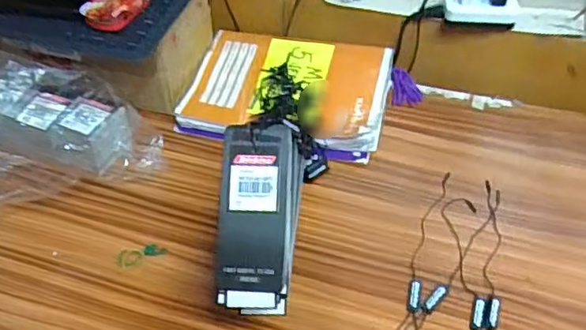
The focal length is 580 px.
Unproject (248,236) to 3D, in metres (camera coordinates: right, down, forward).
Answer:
(-0.032, 0.052, 0.421)

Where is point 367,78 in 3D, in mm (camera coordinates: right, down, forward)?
(79, -91, 616)

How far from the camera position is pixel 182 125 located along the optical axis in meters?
0.596

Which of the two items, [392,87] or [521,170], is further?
[392,87]

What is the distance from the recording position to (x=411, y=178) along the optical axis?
549 millimetres

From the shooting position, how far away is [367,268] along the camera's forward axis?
1.593 ft

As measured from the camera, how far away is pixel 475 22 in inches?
23.08

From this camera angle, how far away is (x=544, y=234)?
1.641ft

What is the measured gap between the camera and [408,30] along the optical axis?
24.20 inches

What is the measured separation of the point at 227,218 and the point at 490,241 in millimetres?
230

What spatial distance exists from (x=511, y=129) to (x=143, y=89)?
378 millimetres

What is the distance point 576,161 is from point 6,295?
52.4cm

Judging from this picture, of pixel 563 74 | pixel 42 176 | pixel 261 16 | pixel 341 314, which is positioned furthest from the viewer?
pixel 261 16

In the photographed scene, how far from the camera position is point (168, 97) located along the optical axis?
599mm

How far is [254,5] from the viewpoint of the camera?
2.143ft

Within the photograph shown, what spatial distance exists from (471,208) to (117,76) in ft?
1.216

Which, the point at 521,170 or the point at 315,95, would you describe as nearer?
the point at 521,170

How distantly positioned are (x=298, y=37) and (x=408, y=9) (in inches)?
5.16

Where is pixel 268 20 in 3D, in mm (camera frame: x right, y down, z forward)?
(-28, -164, 665)

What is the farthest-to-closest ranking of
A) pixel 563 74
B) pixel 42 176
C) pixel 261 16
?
1. pixel 261 16
2. pixel 563 74
3. pixel 42 176

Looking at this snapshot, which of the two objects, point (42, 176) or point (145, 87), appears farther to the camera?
point (145, 87)

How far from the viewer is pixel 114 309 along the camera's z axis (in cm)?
46.4

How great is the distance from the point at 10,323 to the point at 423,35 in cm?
46.8
